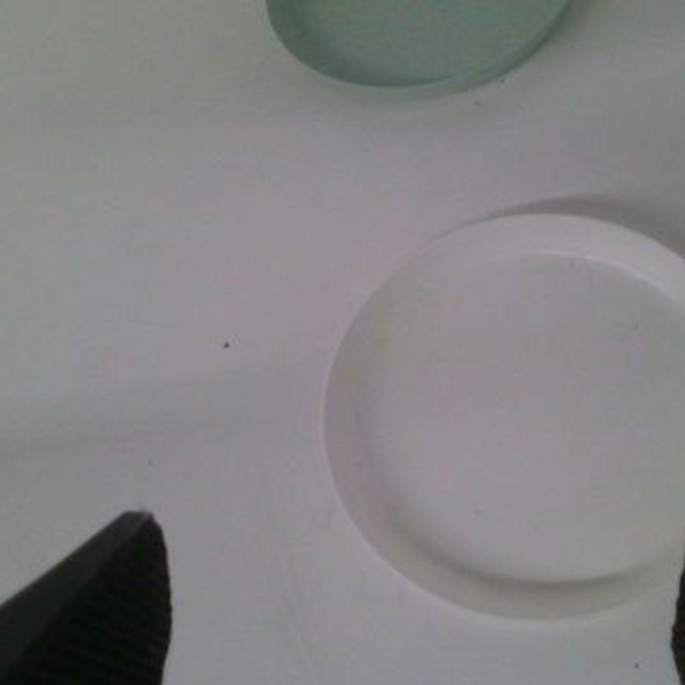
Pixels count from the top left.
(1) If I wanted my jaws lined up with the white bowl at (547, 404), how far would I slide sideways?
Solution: right by 7.0 centimeters
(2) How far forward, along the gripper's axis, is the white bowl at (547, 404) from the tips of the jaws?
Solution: 25.9 centimeters
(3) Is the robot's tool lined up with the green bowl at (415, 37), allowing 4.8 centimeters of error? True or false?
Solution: false
